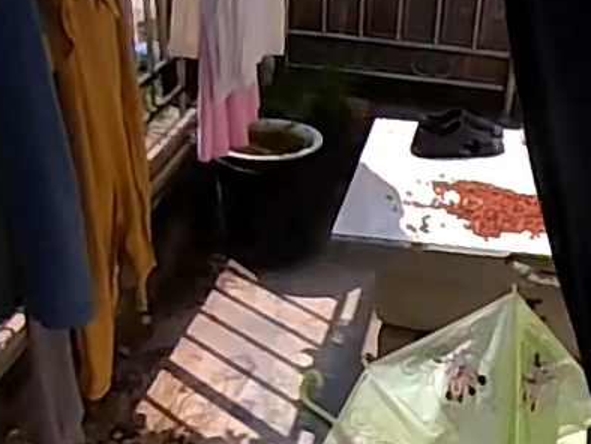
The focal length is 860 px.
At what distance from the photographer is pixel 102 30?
135.9 cm

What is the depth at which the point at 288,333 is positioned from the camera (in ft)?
8.376

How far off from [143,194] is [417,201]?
79.1 cm

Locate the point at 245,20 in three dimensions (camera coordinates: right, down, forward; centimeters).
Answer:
(-10.7, -44.6, 198.2)

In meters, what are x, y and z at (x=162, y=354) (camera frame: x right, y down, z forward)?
(-0.372, 0.378, 2.448)

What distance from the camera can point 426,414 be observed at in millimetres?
1633

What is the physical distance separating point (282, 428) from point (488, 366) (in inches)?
26.28

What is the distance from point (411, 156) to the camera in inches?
93.66

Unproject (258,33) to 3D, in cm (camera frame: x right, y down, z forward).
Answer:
(-8.3, -44.8, 212.7)

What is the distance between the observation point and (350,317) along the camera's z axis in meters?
2.639

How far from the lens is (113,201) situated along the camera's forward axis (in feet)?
4.614

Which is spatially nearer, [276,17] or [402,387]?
[402,387]

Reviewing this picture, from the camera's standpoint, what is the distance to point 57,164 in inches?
45.83

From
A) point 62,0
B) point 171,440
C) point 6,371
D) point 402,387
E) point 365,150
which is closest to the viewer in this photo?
point 62,0

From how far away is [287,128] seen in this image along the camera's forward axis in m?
2.962

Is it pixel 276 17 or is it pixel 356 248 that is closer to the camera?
pixel 356 248

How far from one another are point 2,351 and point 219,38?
0.831 metres

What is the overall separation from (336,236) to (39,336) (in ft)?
2.869

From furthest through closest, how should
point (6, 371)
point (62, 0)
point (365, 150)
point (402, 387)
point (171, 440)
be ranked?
point (365, 150), point (171, 440), point (6, 371), point (402, 387), point (62, 0)

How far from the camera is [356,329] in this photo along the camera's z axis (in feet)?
8.359

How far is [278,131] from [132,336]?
87.7 cm

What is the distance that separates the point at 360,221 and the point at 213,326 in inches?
27.66
